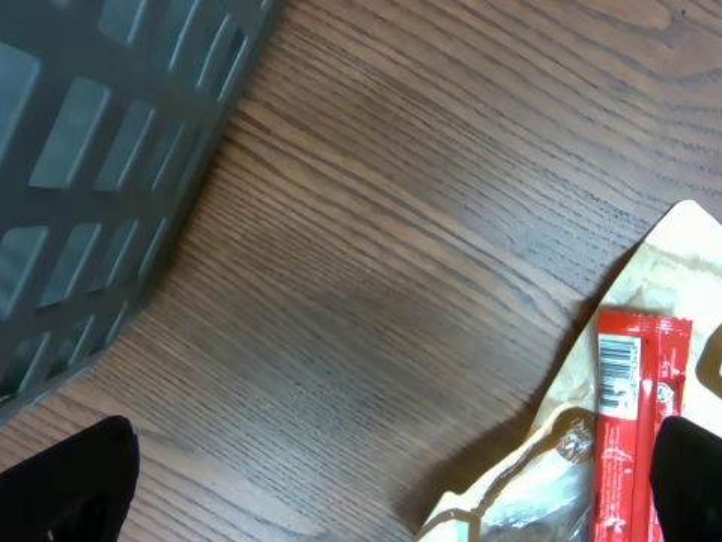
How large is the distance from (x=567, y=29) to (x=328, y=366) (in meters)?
0.185

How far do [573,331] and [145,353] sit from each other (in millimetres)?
205

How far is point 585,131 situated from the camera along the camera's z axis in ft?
0.685

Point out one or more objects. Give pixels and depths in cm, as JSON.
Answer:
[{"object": "red stick pack", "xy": [632, 422], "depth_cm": 18.7}]

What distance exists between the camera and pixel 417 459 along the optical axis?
0.761 ft

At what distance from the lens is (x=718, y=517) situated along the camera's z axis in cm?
7.1

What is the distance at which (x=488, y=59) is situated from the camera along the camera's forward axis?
0.695ft

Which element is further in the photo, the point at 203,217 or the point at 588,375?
the point at 203,217

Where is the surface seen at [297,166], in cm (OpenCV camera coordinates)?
(-2.9, -4.8, 22.7)

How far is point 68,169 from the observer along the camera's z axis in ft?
0.419

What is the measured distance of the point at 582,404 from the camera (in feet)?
0.668

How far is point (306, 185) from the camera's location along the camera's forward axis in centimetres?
22.7

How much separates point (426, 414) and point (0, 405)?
162 millimetres

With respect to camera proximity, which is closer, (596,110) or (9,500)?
(9,500)

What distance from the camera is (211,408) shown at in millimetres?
244

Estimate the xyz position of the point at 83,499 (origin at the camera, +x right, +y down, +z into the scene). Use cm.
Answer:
(-4.5, 3.7, 8.1)

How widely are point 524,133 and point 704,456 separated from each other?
0.547 feet

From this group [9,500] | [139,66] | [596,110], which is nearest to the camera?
[9,500]
